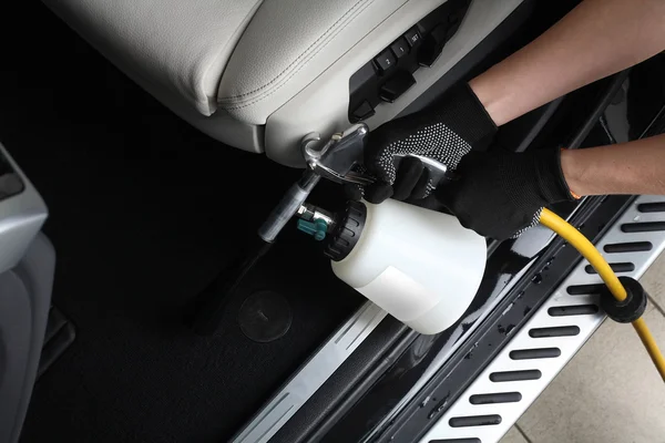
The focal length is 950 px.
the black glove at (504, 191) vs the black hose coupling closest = The black glove.
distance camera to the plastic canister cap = 970 millimeters.
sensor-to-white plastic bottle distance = 1001 millimeters.
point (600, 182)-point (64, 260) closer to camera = Point (600, 182).
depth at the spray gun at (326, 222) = 995 millimeters.
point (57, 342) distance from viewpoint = 1176 millimeters.
